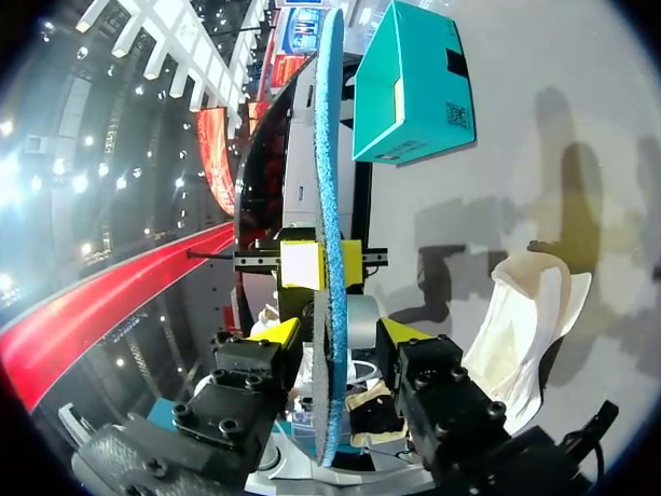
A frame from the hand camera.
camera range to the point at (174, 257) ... 529.8 centimeters
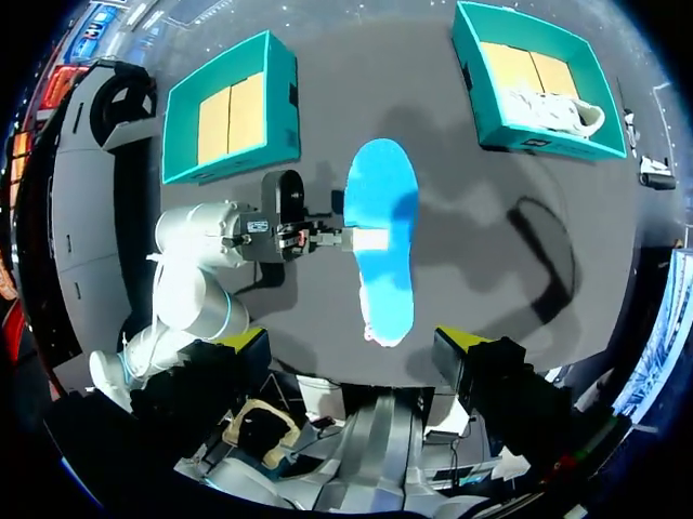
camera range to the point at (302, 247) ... 25.8 centimeters
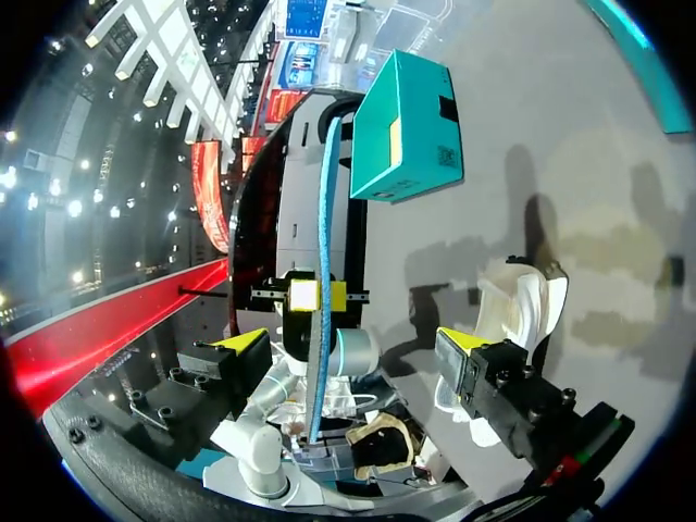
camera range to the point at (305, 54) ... 546.1 centimeters
